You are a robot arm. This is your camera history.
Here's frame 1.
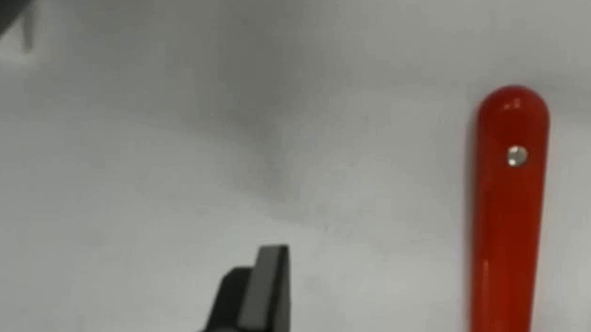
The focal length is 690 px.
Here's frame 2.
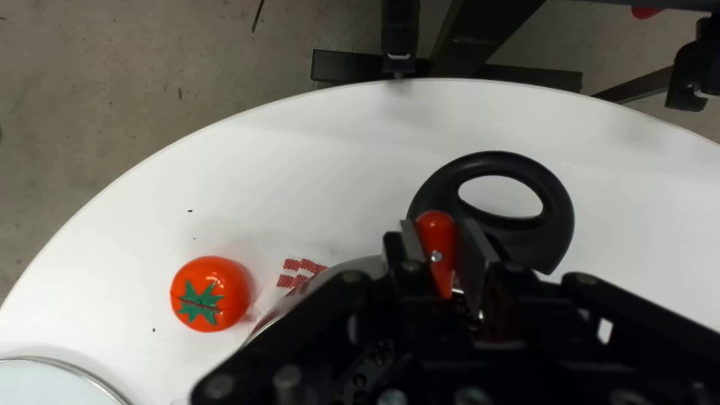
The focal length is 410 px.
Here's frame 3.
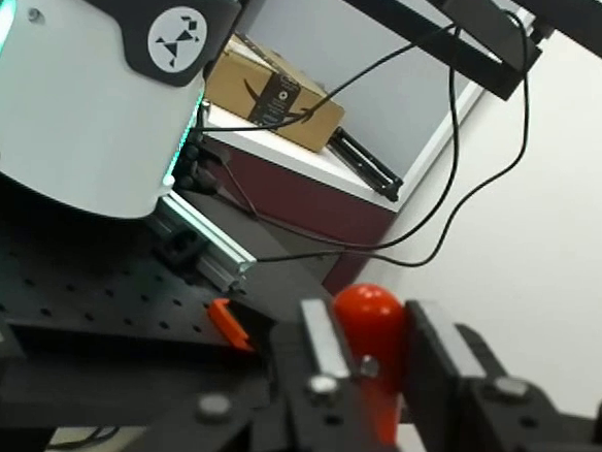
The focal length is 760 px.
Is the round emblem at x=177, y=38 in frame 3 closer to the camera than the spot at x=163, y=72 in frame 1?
No
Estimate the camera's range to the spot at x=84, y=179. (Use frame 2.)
Around 1.137 m
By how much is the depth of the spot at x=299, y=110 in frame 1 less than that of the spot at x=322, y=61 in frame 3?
1.956 m
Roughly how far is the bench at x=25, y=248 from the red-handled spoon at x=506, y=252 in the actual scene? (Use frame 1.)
Around 0.128 m
